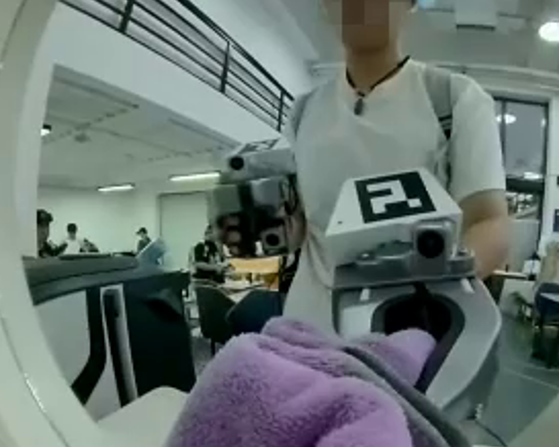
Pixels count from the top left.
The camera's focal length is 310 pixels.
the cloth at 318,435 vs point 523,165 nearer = The cloth at 318,435.
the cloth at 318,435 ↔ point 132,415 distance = 2.3 ft.
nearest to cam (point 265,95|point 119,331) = Point 119,331.
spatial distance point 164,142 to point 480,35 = 16.7 ft.
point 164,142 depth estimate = 14.6 ft.
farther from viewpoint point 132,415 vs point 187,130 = Point 187,130.
